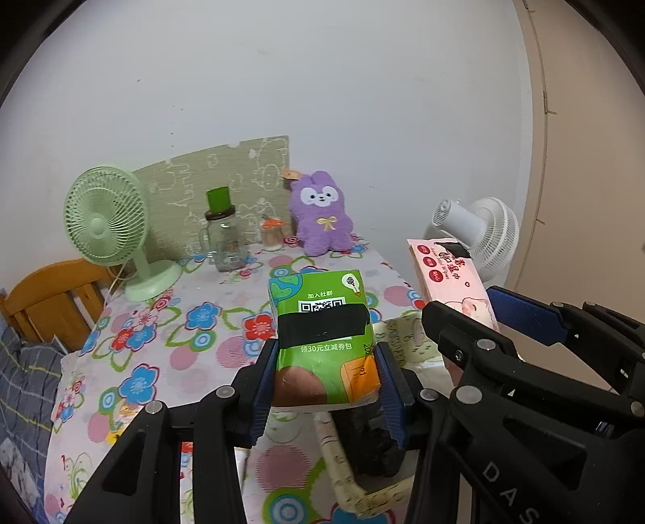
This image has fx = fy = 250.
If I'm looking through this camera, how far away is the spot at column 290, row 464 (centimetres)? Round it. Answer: 20
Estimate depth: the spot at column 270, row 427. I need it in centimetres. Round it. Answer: 24
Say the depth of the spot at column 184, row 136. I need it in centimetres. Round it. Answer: 46
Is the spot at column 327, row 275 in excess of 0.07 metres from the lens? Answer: yes
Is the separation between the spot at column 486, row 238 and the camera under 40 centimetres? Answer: no
